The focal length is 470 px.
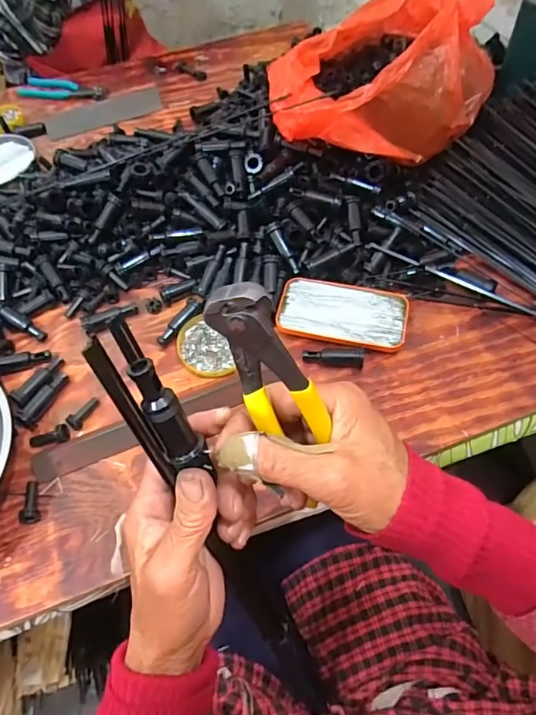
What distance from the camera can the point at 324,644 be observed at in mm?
523

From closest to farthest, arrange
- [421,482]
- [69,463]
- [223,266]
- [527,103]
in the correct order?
[421,482]
[69,463]
[223,266]
[527,103]

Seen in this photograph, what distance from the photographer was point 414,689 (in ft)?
1.51

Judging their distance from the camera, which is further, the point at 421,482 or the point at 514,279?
the point at 514,279

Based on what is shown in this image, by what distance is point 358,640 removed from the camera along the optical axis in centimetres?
50.0

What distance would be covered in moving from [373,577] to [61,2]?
43.28 inches

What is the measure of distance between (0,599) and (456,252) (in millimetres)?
603

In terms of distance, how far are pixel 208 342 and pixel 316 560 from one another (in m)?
0.28

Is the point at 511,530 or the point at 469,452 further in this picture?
the point at 469,452

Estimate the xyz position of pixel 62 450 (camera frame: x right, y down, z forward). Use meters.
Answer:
(-0.205, 0.093, 0.474)

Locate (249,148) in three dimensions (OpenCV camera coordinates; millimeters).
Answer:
(-25, -280, 636)

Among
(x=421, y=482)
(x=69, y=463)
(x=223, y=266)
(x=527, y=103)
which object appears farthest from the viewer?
(x=527, y=103)

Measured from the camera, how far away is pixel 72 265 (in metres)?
0.60

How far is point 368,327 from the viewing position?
53.8 cm

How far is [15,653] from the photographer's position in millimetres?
964

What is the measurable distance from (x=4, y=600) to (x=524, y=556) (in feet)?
1.37

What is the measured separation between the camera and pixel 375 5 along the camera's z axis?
66.7 cm

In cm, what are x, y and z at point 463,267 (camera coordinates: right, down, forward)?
(23.6, -10.9, 57.4)

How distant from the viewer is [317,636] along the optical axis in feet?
1.74

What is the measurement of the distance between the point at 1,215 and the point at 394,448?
631 millimetres

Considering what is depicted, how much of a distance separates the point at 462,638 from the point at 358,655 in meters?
0.11

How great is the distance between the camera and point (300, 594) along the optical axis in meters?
0.56

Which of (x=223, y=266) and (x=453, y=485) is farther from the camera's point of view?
(x=223, y=266)
